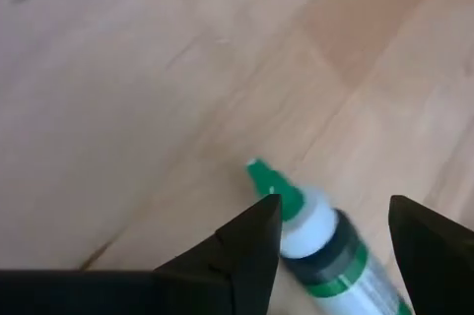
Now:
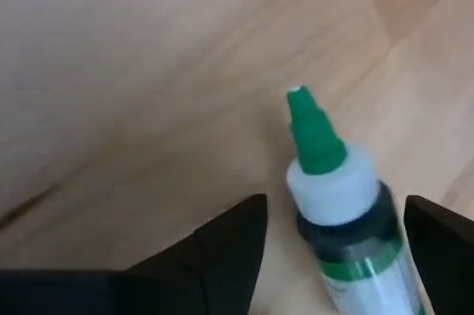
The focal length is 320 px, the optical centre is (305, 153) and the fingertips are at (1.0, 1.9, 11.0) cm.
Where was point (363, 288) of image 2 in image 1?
[348, 296]
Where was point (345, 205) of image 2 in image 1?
[309, 240]
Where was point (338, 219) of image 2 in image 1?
[307, 251]
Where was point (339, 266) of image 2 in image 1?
[319, 286]
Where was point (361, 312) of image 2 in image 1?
out of view
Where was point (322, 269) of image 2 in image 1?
[308, 291]
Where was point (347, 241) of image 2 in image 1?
[319, 266]
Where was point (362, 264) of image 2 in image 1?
[338, 280]
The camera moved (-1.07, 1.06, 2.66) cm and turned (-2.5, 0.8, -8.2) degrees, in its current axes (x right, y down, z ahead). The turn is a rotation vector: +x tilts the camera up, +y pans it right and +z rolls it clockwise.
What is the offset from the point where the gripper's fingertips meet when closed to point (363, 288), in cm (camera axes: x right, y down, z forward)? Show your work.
Same point in image 1: (348, 296)
Lens distortion: small
Without the rotation = (348, 296) rotated by (2.5, -0.8, 8.2) degrees = (323, 284)
Parallax in x = 323 − 363 = -40 px
Pixels from centre = 323 − 305 = 18 px
Depth = (focal length × move right − pixels from centre × move ahead) / parallax = (320 × (-1.07) − 18 × 2.66) / (-40) = (-342.4 − 47.88) / (-40) = -390.28 / (-40) = 9.8 cm
Right of the camera = (x − centre x) × depth / focal length = (363 − 305) × 9.8 / 320 = 1.8 cm
Down from the camera = (y − centre y) × depth / focal length = (288 − 153) × 9.8 / 320 = 4.1 cm
From the fingertips = (right, down, depth) − fingertips = (1.8, 4.1, 9.8) − (1.0, 1.9, 11.0) = (0.8, 2.2, -1.2) cm
Between the fingers? maybe
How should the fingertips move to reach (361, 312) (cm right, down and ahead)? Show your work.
Same point in image 1: out of view, so can't triangulate
Depth ≈ 10.6 cm
Right of the camera = (x − centre x) × depth / focal length = (361 − 305) × 10.6 / 320 = 1.9 cm
Down from the camera = (y − centre y) × depth / focal length = (312 − 153) × 10.6 / 320 = 5.3 cm
From the fingertips = (right, down, depth) − fingertips = (1.9, 5.3, 10.6) − (1.0, 1.9, 11.0) = (0.9, 3.4, -0.4) cm
Between the fingers? no
